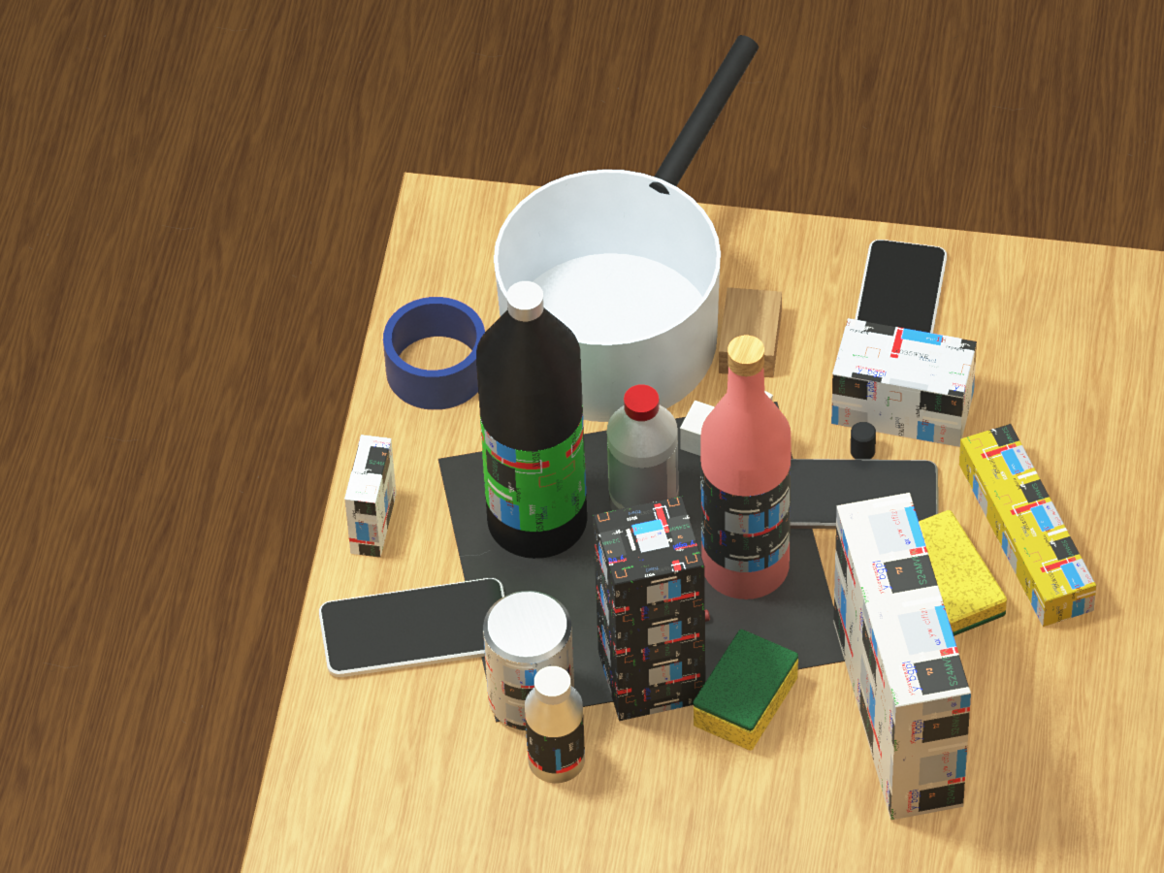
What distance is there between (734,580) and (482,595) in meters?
0.219

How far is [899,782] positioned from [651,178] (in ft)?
2.111

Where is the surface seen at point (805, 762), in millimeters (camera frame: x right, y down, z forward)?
(189, 276, 4130)

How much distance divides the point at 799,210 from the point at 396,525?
1304 millimetres

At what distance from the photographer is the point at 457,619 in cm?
421.7

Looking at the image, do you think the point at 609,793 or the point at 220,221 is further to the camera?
the point at 220,221

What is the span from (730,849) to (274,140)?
1.704 m

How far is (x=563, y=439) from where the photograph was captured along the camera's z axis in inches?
163.12

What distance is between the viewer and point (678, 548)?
401.9 centimetres

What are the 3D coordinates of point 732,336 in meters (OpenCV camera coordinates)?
(0.135, -0.090, 4.369)

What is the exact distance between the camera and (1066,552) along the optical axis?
165.64 inches

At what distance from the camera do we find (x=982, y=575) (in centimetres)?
421.2

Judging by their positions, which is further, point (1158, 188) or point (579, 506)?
point (1158, 188)

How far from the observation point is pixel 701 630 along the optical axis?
4081mm

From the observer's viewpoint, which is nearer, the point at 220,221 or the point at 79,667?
the point at 79,667

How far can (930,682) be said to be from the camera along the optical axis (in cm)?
396.9

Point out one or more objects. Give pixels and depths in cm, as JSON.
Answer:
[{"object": "cylinder", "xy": [862, 440], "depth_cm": 429.6}, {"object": "bottle", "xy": [745, 482], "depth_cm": 409.7}]

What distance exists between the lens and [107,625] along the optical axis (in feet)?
16.945
